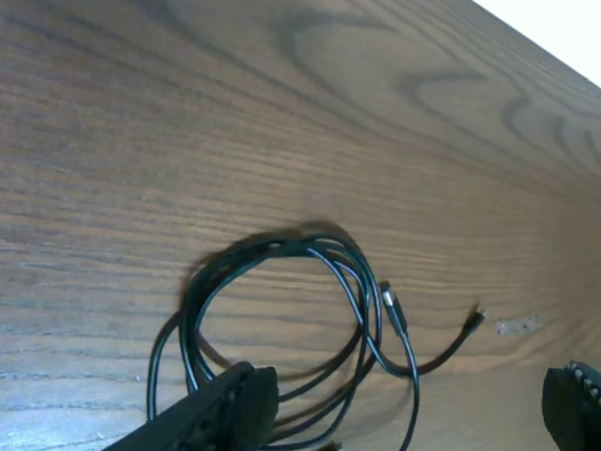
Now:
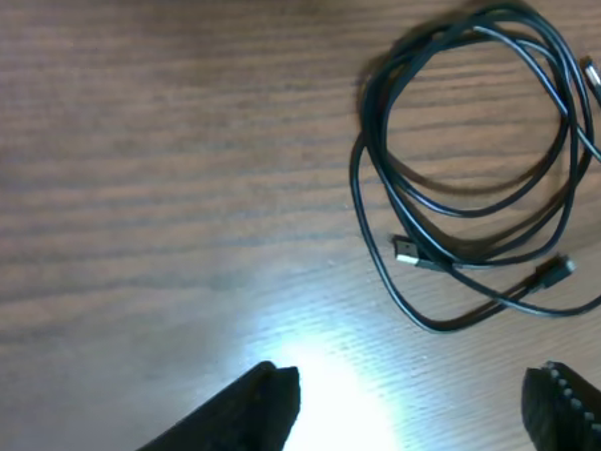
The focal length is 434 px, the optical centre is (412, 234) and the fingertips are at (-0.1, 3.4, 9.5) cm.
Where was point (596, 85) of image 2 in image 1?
[388, 305]
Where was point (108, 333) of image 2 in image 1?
out of view
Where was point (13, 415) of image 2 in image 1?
out of view
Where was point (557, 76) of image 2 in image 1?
[360, 293]
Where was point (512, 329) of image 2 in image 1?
out of view
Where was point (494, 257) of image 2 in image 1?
[275, 442]
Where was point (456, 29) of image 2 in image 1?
[289, 246]
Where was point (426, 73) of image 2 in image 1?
[253, 272]
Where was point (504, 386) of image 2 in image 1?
out of view
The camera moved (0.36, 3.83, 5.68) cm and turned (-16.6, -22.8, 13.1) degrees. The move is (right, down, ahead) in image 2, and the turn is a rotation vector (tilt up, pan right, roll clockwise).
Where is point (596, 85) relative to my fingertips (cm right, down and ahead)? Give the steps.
In image 1: (388, 305)
Lens distortion: small
Without the rotation = (388, 305) rotated by (16.6, 22.8, -13.1) degrees = (569, 161)
Shift in y = 161 - 85 = 76 px
Pixels from centre = 161 - 234 = -73 px
Depth = (focal length · move down - pixels from centre · move ahead) / shift = (434 · 3.83 - (-73) · 5.68) / 76 = (1662.22 - (-414.64)) / 76 = 2076.86 / 76 = 27.3 cm
Right of the camera = (x - centre x) · depth / focal length = (596 - 412) · 27.3 / 434 = 11.6 cm
Down from the camera = (y - centre y) · depth / focal length = (85 - 234) · 27.3 / 434 = -9.4 cm
Offset = (right, down, depth) - fingertips = (11.6, -9.4, 27.3) - (-0.1, 3.4, 9.5) = (11.7, -12.8, 17.8) cm
Is that point where the fingertips would close? no
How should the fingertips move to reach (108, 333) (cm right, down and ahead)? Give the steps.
In image 1: out of view, so can't triangulate
Depth by eye ≈ 20.7 cm
Right of the camera ≈ -14.7 cm
Down from the camera ≈ 4.8 cm
Offset = (right, down, depth) - fingertips = (-14.7, 4.8, 20.7) - (-0.1, 3.4, 9.5) = (-14.6, 1.4, 11.2) cm
Is that point where the fingertips would close? no
